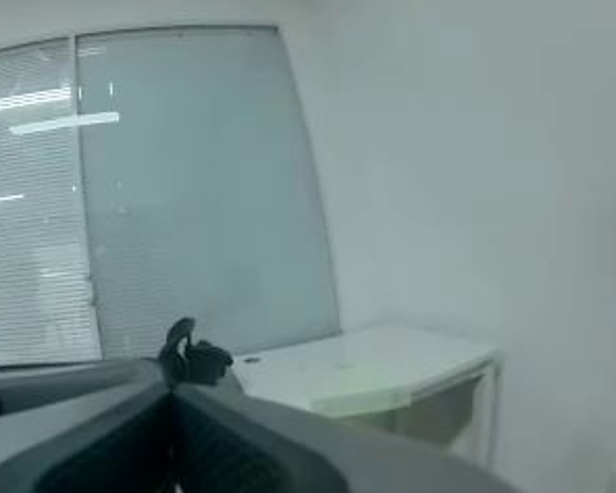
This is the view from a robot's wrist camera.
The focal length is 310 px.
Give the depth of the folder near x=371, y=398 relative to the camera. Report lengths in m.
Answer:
0.824 metres
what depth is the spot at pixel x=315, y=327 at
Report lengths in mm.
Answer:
1484 millimetres
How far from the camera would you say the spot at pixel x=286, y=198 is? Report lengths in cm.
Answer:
144.6 centimetres
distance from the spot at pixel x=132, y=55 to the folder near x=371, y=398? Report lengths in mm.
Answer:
1613 millimetres
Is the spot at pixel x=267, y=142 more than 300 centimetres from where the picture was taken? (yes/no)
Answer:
no
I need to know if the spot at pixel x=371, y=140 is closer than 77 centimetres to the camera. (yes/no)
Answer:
no
